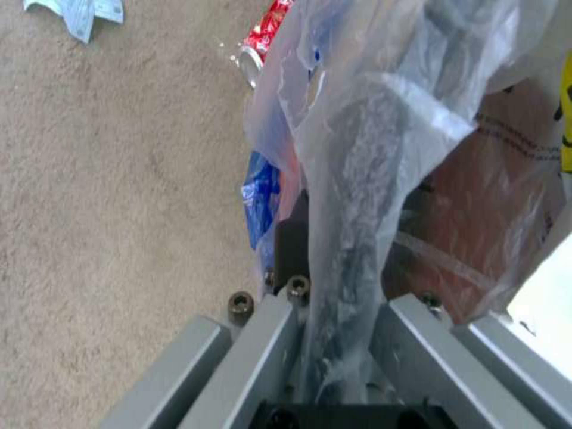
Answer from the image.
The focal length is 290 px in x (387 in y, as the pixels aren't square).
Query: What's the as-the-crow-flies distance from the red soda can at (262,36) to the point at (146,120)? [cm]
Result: Approximately 17.2 cm.
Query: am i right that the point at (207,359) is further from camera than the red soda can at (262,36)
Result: No.
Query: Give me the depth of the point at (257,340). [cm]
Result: Approximately 7.8 cm.
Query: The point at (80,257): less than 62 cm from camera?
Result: Yes.
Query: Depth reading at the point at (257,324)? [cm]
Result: Approximately 8.3 cm.
